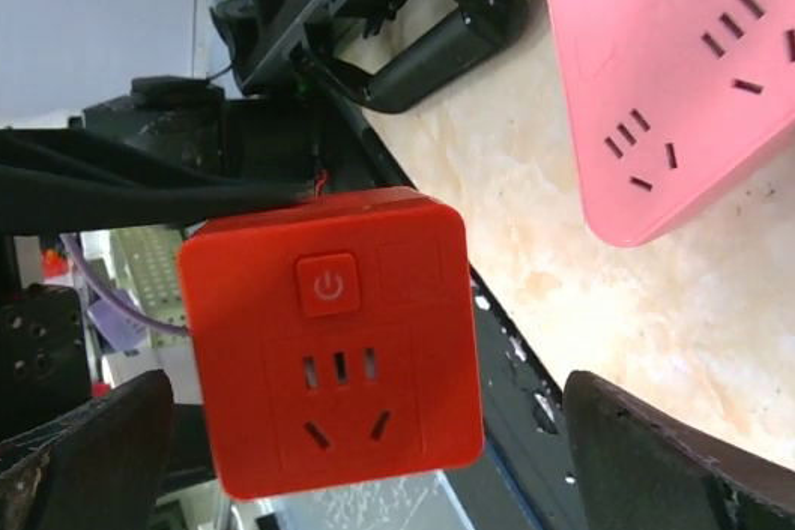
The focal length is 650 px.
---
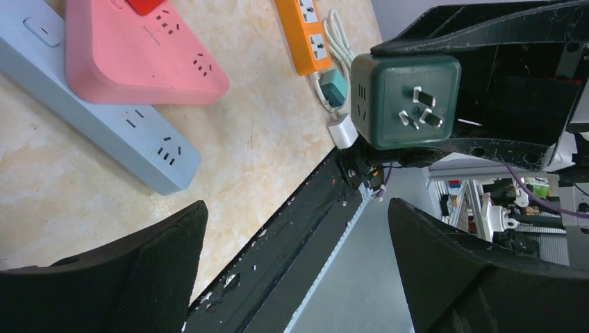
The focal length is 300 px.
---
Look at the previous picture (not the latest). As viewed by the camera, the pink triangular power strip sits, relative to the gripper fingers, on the right.
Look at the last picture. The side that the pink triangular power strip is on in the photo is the left.
